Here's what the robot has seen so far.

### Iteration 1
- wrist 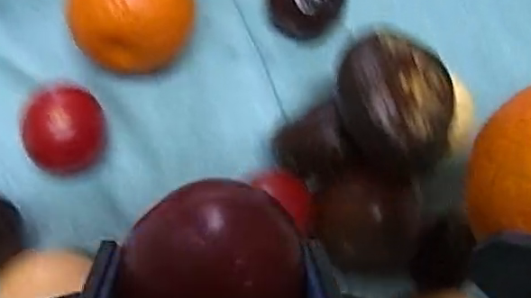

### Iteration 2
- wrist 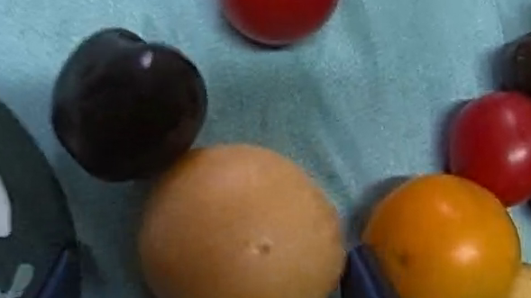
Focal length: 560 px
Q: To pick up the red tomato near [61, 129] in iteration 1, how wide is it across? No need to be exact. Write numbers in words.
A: three centimetres
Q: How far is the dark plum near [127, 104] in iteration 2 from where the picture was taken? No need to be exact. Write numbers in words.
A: eleven centimetres
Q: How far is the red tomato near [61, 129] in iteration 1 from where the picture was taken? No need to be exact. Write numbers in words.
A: seventeen centimetres
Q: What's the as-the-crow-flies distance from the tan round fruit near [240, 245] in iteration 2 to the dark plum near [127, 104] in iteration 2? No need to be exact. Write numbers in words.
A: three centimetres
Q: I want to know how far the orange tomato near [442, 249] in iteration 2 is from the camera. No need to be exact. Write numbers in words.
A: eleven centimetres
